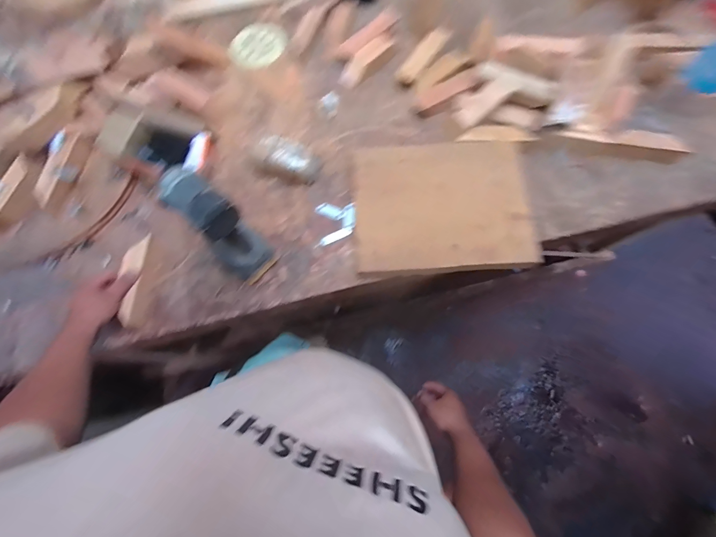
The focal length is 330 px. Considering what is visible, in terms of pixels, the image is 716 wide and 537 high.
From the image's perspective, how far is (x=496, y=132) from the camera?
67.1 centimetres

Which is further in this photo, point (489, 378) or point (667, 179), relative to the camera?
point (489, 378)

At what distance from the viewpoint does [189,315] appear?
60.4 centimetres

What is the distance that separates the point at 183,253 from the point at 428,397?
0.557 m

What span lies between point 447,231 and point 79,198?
73.5 cm

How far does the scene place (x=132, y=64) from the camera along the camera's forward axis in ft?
2.237

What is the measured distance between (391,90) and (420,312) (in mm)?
860

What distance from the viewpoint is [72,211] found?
2.158 feet

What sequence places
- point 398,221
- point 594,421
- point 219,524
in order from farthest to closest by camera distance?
point 594,421 → point 398,221 → point 219,524

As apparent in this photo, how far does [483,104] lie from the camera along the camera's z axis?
651mm

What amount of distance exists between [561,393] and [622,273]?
0.780 meters

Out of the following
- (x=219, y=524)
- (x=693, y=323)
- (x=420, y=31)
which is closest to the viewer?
(x=219, y=524)

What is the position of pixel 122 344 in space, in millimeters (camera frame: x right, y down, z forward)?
(-427, 137, 600)

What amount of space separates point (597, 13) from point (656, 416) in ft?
4.749

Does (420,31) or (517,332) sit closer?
(420,31)

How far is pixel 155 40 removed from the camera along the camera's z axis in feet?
2.260

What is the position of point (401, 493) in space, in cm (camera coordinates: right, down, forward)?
(3.0, 15.6, 23.0)

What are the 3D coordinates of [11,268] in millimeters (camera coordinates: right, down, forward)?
(-642, 0, 613)

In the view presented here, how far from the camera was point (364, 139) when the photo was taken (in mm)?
729

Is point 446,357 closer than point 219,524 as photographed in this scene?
No

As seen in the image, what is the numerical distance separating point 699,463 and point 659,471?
20.6 cm

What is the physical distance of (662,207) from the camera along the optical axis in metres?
0.663

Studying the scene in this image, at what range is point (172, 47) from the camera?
71.2 centimetres
